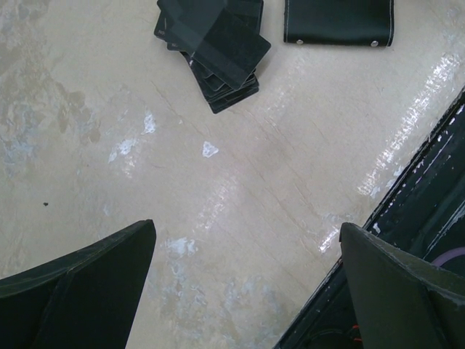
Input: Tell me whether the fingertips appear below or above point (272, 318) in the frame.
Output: The fingertips appear above point (272, 318) in the frame.
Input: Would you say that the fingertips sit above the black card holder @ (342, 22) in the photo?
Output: No.
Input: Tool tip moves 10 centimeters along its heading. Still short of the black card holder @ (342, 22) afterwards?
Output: Yes.
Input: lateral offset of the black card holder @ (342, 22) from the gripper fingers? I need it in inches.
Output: It comes to 3.4 inches to the right.
